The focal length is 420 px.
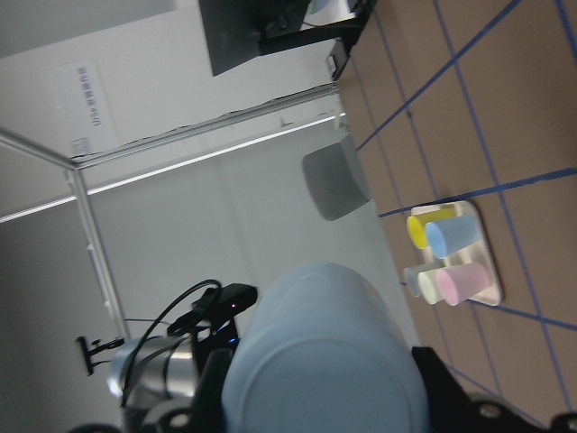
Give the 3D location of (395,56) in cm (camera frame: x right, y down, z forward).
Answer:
(23.8, -36.4, 95.2)

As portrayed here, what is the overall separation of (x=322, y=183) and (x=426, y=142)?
4.350ft

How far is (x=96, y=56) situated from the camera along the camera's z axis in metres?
2.536

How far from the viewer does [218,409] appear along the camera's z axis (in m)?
0.122

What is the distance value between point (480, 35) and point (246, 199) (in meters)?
1.961

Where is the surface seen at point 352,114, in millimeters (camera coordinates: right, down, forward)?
(201, -334, 1367)

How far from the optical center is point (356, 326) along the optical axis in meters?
0.124

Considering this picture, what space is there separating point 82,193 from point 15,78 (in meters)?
1.689

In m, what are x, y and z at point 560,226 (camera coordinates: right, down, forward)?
(0.397, 0.015, 0.614)

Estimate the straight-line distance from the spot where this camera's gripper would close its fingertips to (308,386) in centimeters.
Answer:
4.3

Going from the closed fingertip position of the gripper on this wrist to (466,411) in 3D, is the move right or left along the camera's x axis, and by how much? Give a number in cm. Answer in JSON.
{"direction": "right", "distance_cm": 3.4}

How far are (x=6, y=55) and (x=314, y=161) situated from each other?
6.465ft

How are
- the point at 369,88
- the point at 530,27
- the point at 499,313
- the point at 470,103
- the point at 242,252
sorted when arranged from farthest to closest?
the point at 242,252 → the point at 369,88 → the point at 499,313 → the point at 470,103 → the point at 530,27

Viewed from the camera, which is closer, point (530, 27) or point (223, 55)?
point (530, 27)

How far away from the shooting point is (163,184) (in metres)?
2.502

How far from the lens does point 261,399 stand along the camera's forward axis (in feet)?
0.395

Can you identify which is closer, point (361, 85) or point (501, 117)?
point (501, 117)

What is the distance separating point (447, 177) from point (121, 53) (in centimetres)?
232.5

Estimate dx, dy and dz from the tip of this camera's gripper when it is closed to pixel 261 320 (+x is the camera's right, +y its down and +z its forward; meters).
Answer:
(-0.021, -0.023, -0.021)

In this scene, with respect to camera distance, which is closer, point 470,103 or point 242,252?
point 470,103

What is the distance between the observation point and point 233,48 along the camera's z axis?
1.271 m

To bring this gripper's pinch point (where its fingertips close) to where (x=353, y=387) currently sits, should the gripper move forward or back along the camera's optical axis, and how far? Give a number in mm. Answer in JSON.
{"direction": "back", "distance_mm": 42}

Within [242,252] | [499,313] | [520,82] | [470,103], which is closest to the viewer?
[520,82]

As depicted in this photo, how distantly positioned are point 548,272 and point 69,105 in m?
2.639

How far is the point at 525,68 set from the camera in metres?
0.582

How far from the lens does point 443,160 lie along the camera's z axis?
0.889m

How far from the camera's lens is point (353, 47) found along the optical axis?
1181 mm
